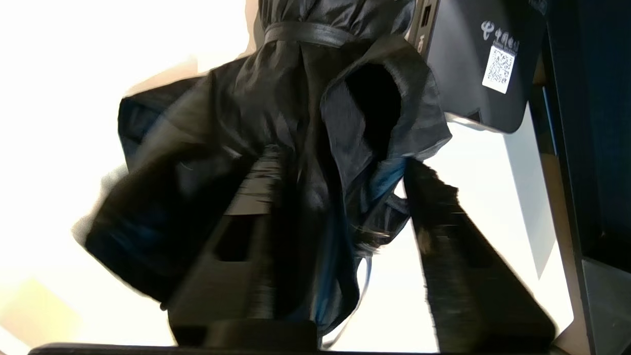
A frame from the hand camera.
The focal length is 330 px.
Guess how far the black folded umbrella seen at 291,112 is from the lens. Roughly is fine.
The black folded umbrella seen at 291,112 has a depth from the camera of 5 in.

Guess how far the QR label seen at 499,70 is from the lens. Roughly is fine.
The QR label seen at 499,70 has a depth from the camera of 9 in.

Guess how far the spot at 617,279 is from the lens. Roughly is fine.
The spot at 617,279 has a depth from the camera of 19 in.

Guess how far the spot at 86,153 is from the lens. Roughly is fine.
The spot at 86,153 has a depth from the camera of 10 in.

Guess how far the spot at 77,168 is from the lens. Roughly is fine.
The spot at 77,168 has a depth from the camera of 10 in.

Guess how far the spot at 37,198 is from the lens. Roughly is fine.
The spot at 37,198 has a depth from the camera of 10 in.

